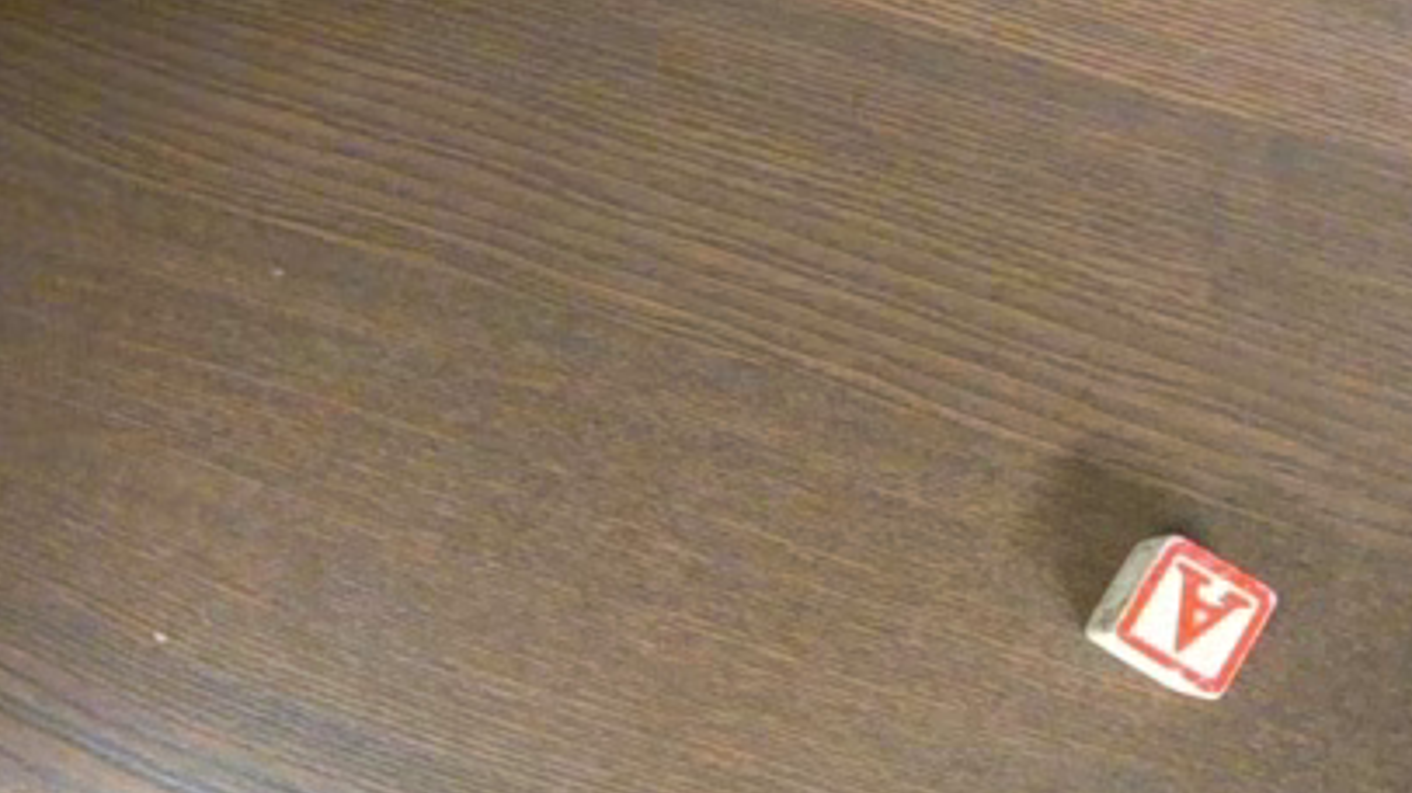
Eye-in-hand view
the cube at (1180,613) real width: 3.5 centimeters
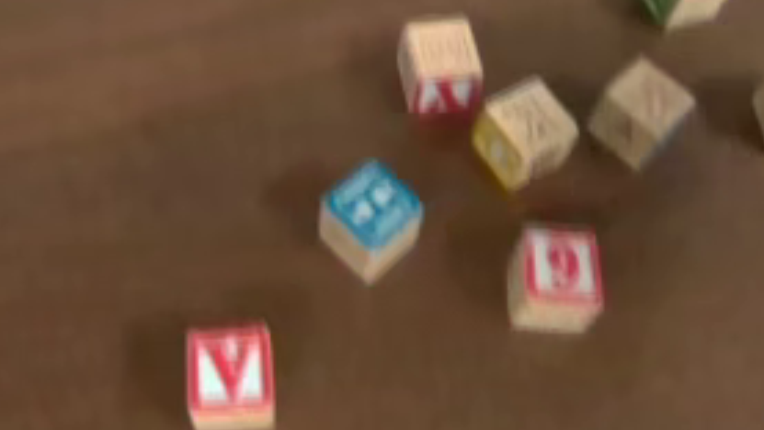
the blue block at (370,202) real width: 2.9 centimeters
